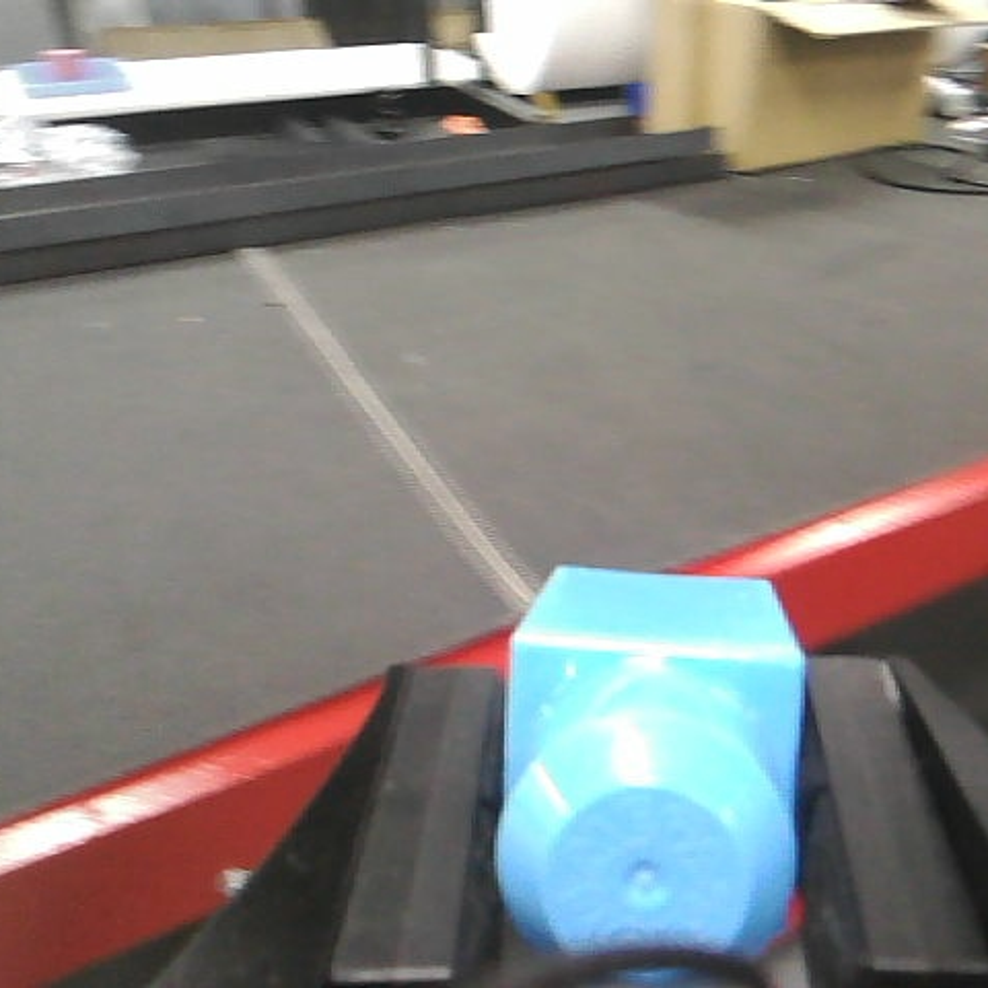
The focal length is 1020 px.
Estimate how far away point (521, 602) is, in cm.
70.4
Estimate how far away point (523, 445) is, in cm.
89.6
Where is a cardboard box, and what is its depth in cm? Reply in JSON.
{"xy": [809, 75], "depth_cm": 161.7}
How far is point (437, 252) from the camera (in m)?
1.339
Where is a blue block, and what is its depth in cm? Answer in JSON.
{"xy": [649, 659], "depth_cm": 10.5}
